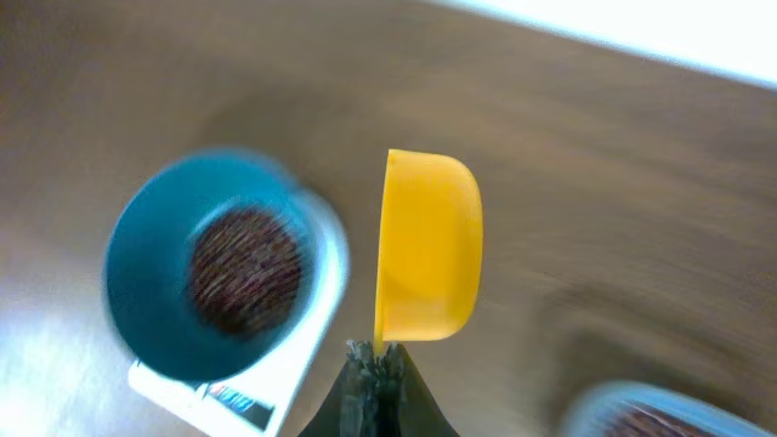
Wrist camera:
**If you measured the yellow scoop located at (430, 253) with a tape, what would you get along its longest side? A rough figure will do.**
0.05 m

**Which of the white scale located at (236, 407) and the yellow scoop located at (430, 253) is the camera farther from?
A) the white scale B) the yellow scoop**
A

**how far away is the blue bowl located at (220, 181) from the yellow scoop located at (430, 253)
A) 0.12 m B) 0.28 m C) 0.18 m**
B

